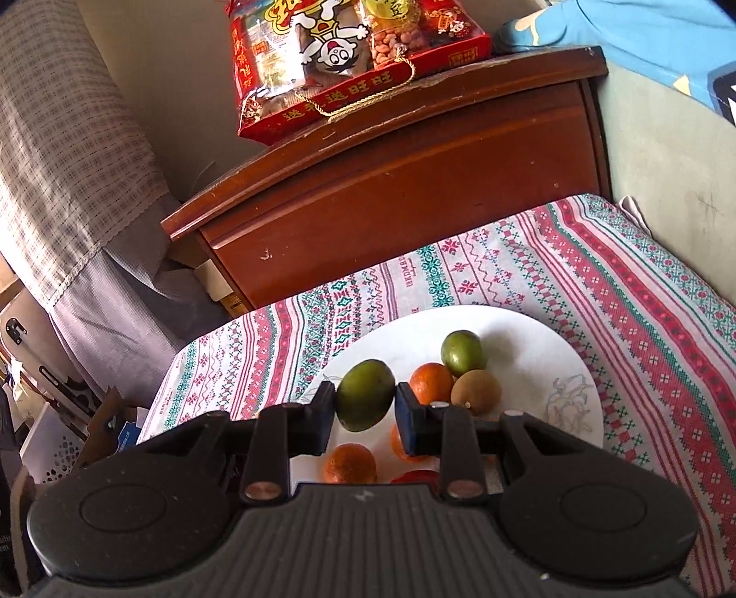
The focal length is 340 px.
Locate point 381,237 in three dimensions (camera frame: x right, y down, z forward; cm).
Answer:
(1.7, -7.3, 34.2)

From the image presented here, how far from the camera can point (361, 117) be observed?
10.11 inches

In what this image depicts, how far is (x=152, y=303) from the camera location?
0.504 m

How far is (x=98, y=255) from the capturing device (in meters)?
0.435

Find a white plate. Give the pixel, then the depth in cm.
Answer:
(543,349), 19.5 cm

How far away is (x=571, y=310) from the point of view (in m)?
0.219

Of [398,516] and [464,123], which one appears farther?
[464,123]

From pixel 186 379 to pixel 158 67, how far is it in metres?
0.715

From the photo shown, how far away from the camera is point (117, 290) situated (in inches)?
18.25

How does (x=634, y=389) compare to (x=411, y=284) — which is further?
(x=411, y=284)

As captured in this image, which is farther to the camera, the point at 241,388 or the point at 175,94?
the point at 175,94

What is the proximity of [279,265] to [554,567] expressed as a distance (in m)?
0.370

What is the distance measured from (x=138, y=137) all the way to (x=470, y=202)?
671 mm

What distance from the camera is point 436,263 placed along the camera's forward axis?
0.326m

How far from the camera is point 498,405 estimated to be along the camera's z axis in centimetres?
18.8

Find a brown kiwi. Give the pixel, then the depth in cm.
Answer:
(476,391), 18.1 cm

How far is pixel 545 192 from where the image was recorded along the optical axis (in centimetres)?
29.7

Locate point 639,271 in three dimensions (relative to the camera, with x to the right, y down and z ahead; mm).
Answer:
(215, -30, 202)

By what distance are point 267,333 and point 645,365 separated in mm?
351

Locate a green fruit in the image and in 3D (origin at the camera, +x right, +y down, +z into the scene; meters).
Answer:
(364, 400), at (0.000, 0.036, 0.132)
